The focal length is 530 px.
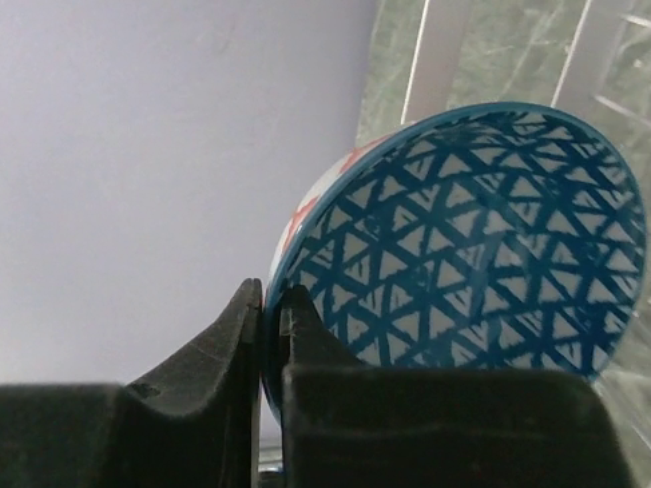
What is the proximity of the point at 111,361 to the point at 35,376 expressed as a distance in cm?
10.6

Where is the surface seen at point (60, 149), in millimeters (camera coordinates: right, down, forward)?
(-288, -103, 551)

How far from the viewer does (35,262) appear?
0.62m

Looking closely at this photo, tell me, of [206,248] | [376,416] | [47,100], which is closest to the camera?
[376,416]

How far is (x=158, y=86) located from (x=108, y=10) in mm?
85

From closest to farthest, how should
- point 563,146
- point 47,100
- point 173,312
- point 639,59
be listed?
point 563,146 < point 639,59 < point 47,100 < point 173,312

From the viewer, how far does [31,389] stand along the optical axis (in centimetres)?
3.3

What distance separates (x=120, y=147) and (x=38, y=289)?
223mm

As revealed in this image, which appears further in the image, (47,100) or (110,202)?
(110,202)

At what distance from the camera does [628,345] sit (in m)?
0.23

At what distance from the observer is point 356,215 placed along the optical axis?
16.7 centimetres

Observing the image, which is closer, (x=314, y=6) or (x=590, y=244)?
(x=590, y=244)

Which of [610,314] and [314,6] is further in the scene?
[314,6]

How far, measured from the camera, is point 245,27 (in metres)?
0.53

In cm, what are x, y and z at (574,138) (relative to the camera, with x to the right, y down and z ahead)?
(7.2, -3.1, 15.5)

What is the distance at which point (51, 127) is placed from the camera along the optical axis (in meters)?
0.54

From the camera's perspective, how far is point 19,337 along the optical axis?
0.67 meters

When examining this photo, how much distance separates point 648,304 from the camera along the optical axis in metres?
0.22

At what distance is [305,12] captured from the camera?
52.8cm

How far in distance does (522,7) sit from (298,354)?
0.890 feet

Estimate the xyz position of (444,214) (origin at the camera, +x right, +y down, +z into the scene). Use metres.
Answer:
(0.039, -0.010, 0.176)

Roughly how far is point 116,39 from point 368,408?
56.0 centimetres

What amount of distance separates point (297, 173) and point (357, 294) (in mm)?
459
